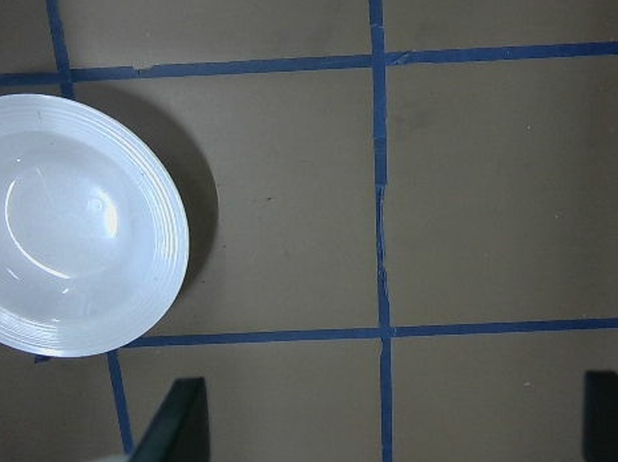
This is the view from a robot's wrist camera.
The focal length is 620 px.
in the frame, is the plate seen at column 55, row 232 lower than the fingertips no
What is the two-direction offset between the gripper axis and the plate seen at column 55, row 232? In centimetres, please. left 25.4 centimetres, down 3.7 centimetres
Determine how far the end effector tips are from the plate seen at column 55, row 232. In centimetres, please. 43.3 centimetres
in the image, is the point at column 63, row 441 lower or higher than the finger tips lower
